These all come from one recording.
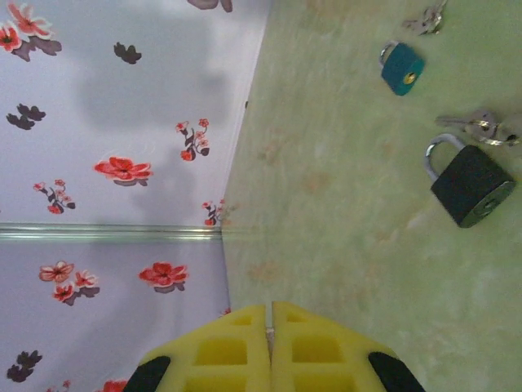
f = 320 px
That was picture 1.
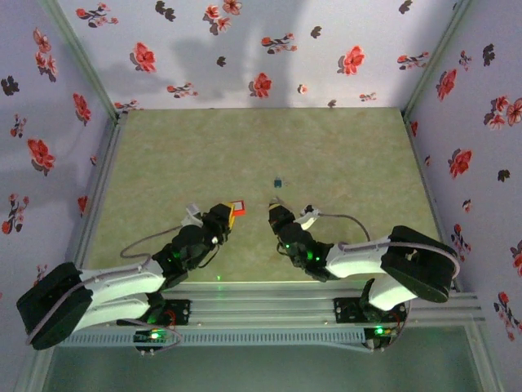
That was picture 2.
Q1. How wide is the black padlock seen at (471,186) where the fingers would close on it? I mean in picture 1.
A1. 3.1 centimetres

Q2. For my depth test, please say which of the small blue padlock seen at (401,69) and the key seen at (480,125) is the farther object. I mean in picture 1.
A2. the small blue padlock

